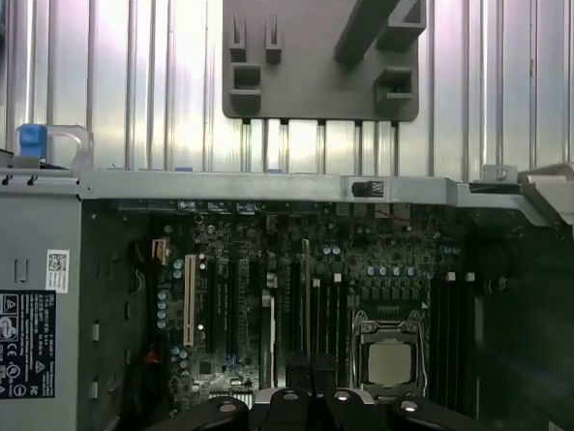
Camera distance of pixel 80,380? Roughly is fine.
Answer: about 9in
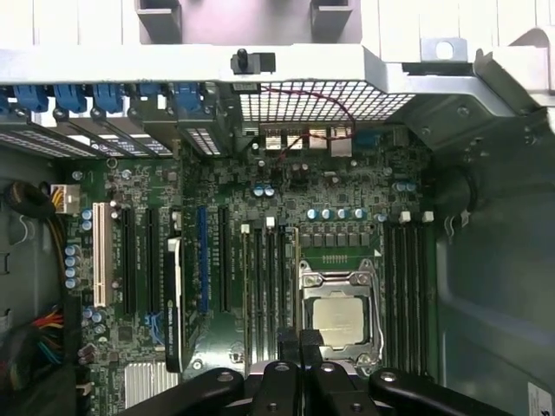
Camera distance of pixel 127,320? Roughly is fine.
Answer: about 12in
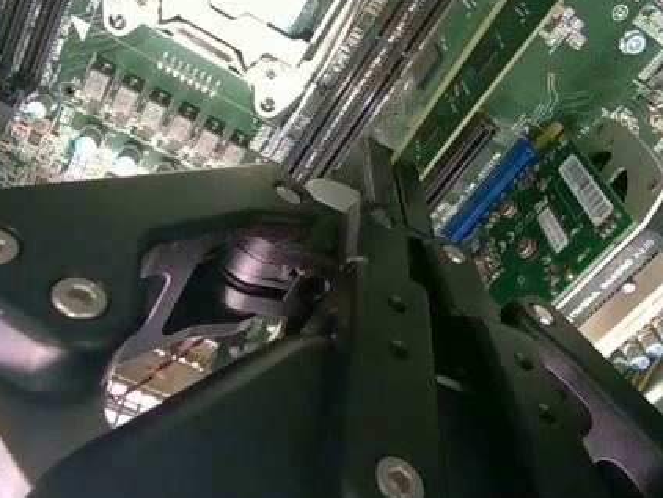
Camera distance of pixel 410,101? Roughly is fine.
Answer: about 7in
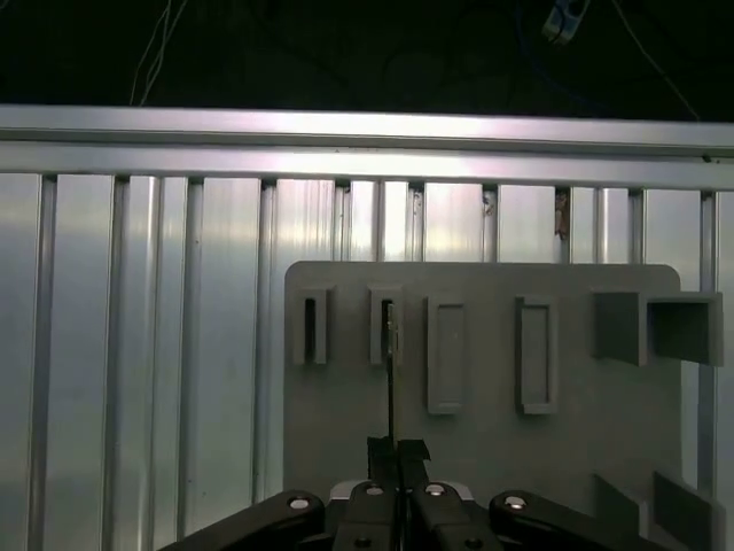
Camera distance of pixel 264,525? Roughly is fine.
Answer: about 4in
